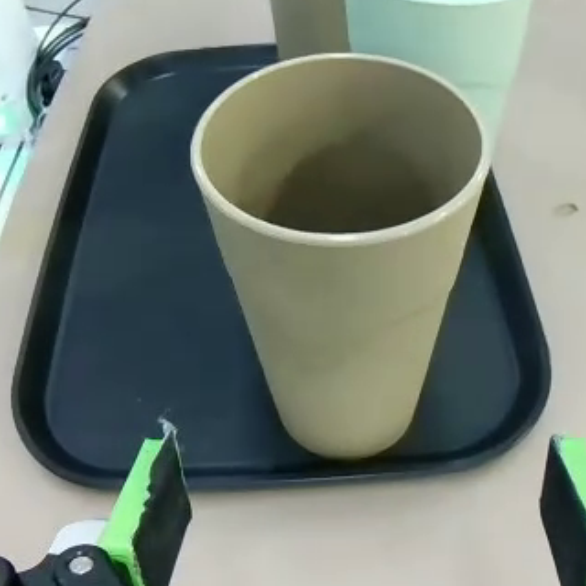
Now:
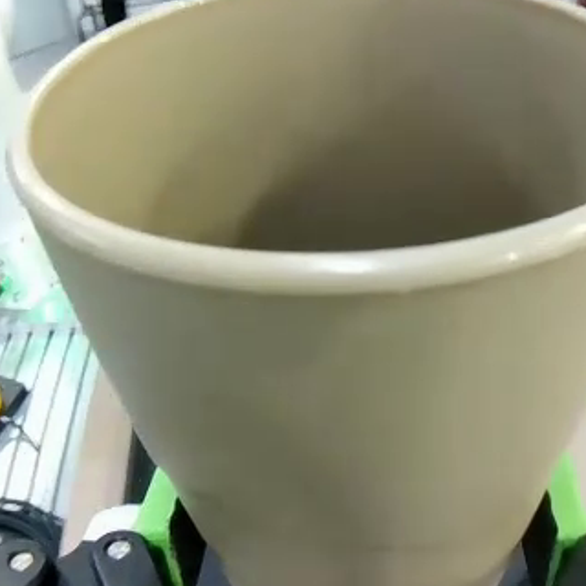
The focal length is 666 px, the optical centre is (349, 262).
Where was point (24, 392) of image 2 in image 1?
out of view
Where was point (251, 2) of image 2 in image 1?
moved
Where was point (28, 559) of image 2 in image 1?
on the gripper
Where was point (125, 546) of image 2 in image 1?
on the gripper
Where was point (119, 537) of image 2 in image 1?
on the gripper
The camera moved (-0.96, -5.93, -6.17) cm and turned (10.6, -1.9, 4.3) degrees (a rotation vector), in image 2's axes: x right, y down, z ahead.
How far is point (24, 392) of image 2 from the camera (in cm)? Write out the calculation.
Match in image 1: out of view, so can't triangulate
Depth ≈ 65.9 cm
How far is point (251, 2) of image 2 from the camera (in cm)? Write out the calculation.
Match in image 1: it moved, so can't triangulate
Depth ≈ 10.3 cm
